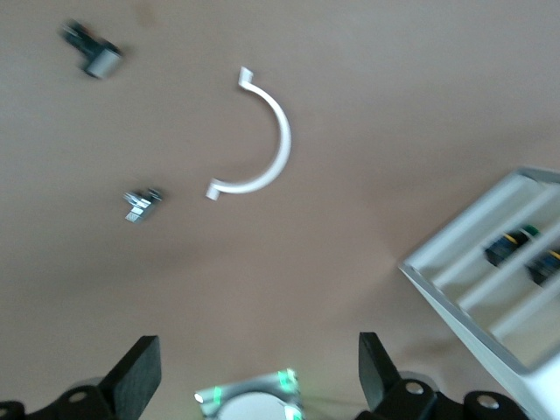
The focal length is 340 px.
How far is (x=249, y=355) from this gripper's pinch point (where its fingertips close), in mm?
521

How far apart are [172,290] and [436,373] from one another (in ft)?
1.907

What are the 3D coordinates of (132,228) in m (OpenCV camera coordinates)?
(-0.236, 0.023, 0.530)

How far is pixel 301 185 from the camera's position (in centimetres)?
55.1

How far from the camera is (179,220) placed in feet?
1.764

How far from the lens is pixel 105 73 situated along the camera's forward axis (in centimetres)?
45.9

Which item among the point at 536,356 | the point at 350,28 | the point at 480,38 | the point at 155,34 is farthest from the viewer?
the point at 480,38

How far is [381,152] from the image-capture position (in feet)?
1.814

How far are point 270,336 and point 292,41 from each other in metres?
0.500

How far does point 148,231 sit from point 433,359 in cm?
62.7

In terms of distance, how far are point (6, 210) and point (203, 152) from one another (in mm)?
299

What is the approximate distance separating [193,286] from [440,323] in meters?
0.494

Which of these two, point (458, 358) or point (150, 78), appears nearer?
point (150, 78)

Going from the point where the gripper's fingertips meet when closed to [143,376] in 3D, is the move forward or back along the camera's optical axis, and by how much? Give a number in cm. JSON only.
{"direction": "back", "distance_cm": 3.1}

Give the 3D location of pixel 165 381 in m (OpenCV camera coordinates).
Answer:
(-0.219, 0.313, 0.630)

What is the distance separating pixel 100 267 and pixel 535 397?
1.980 feet

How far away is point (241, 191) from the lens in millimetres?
523

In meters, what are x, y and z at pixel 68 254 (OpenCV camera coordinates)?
(-0.335, 0.063, 0.527)

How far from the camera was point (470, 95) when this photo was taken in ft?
1.788

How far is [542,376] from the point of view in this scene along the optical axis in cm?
34.8

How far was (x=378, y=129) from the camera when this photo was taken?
1.774 ft

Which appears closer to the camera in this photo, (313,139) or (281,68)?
(281,68)

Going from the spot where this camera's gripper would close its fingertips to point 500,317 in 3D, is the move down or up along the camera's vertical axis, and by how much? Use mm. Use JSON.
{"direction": "down", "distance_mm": 77}

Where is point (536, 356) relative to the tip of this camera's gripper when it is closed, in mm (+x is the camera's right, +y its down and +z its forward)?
(293, 96, 210)

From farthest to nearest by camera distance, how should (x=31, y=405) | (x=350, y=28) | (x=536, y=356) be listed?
(x=31, y=405)
(x=350, y=28)
(x=536, y=356)

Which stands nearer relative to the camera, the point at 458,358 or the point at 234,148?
the point at 234,148

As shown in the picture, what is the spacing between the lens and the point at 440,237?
1.983 ft
